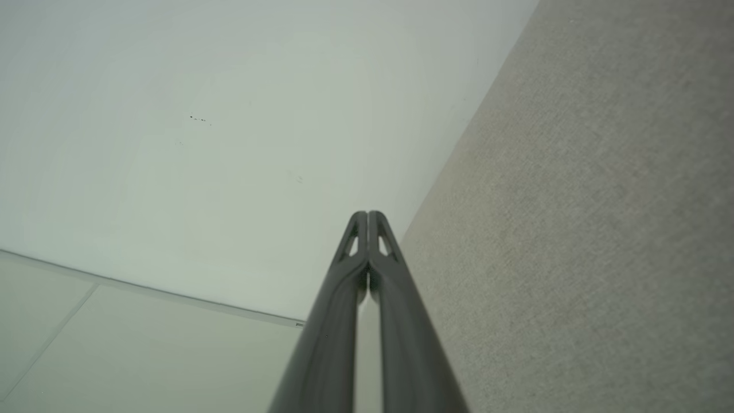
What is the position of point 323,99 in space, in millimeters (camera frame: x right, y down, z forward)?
(-88, -220, 592)

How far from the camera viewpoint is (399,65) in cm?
53.7

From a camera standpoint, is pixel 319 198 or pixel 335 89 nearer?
pixel 335 89

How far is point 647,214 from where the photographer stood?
14.3 centimetres

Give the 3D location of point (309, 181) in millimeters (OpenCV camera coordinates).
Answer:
(-145, -56, 722)

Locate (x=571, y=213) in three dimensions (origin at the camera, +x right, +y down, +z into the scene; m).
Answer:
(0.141, 0.007, 0.188)

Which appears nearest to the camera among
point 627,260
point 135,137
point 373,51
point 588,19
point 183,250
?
point 627,260

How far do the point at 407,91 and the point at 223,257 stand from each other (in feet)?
2.45

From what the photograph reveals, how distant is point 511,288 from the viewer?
22.2 cm

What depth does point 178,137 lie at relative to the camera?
2.253 feet

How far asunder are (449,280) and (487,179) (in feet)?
0.40

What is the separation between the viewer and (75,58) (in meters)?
0.59

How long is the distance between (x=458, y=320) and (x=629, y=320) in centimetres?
15.9

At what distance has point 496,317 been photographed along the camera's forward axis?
9.06 inches

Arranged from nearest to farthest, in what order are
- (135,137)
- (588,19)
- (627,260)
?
(627,260) < (588,19) < (135,137)

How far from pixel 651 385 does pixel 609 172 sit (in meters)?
0.12

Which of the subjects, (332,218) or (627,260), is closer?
(627,260)

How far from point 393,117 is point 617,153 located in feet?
1.54

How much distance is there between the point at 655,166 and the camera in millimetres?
144

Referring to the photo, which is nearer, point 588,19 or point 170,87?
point 588,19

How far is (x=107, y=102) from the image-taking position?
64.6 centimetres

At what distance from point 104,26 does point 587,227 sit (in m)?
0.86

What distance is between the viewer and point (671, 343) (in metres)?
0.12
